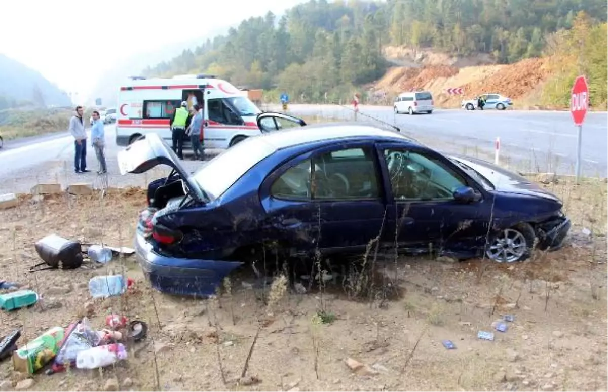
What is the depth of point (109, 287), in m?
4.598
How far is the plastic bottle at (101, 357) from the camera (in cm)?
352.7
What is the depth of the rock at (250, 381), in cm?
337.3
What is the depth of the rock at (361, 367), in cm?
345.5
